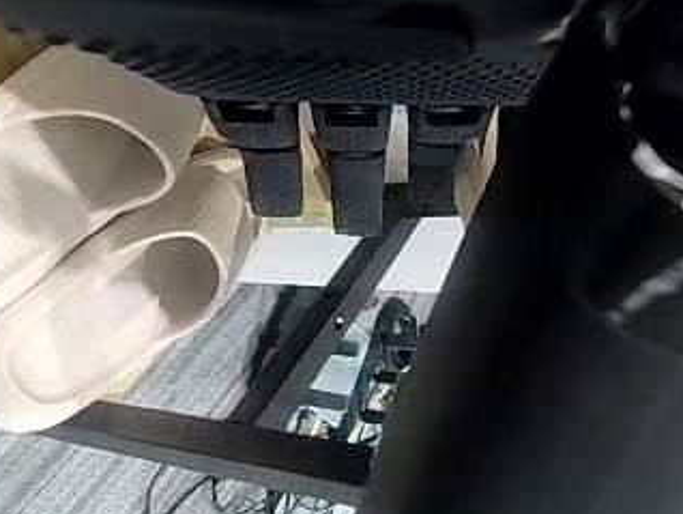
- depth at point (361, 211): 0.177 meters
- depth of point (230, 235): 0.455 meters
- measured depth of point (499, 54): 0.063 meters
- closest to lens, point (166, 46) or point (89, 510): point (166, 46)
